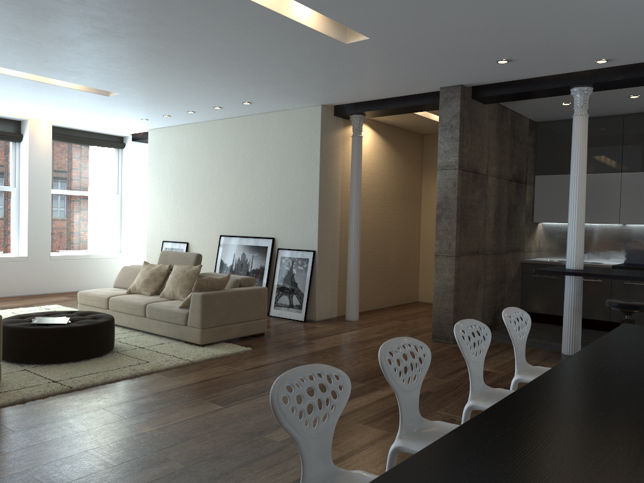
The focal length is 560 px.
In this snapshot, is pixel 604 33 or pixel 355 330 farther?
pixel 355 330

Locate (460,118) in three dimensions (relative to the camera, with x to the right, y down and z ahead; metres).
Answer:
(1.58, -1.41, 6.40)

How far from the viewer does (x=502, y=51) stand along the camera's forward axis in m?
5.16

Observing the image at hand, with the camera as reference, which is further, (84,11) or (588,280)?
(588,280)

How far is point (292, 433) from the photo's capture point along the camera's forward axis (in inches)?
73.5

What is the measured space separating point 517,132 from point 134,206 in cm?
730

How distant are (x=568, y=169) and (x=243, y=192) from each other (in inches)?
192

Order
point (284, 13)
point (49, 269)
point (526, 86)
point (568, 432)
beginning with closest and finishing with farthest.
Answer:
point (568, 432), point (284, 13), point (526, 86), point (49, 269)

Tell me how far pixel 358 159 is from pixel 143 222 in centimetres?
542

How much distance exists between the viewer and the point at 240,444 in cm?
339

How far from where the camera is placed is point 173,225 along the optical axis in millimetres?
9726

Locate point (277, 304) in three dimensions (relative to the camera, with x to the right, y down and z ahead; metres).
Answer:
(-0.64, 0.91, 7.99)

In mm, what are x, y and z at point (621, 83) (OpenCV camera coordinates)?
(3096, -1638, 5775)

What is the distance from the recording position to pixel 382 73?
6.03 meters

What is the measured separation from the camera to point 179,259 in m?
7.24

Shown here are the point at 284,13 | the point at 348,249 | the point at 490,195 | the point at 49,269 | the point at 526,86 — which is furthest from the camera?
the point at 49,269

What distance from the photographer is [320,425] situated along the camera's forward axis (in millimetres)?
1975

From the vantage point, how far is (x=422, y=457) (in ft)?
4.94

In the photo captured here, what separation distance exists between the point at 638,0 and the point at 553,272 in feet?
9.00

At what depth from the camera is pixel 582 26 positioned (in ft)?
14.7

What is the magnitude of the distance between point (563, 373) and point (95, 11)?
4.23 metres

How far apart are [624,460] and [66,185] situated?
10.6m

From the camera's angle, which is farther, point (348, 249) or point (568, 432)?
point (348, 249)
